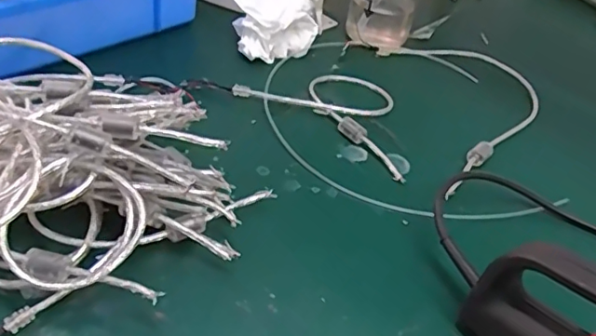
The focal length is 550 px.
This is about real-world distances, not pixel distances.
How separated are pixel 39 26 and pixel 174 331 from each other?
300mm

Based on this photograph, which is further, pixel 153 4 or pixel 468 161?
pixel 153 4

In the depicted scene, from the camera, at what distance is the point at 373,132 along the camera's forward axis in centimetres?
51.8

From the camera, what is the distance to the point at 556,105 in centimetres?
58.6

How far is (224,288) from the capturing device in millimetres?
374

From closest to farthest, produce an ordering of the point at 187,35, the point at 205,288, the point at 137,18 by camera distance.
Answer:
1. the point at 205,288
2. the point at 137,18
3. the point at 187,35

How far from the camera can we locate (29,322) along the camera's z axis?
0.330 metres

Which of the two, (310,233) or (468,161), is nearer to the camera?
(310,233)

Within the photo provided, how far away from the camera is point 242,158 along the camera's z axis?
1.528 feet

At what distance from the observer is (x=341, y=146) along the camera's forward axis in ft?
1.632

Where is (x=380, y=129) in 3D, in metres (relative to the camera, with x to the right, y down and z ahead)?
(0.079, -0.037, 0.524)

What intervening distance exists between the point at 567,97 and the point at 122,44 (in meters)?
0.481

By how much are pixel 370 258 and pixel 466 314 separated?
3.22 inches

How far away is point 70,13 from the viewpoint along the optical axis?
0.494m

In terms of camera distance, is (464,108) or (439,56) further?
(439,56)

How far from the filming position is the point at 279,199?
17.37 inches

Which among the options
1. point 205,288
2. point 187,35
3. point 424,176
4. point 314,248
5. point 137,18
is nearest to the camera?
point 205,288

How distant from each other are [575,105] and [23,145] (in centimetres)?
53.7

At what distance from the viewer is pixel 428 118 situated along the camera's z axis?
54.6cm

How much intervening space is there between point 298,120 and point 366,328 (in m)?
0.221

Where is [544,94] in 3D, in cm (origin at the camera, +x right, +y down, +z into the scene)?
(26.8, -8.0, 59.8)

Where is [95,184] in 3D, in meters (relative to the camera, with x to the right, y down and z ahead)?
(-0.132, 0.011, 0.356)

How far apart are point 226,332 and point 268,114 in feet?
0.751
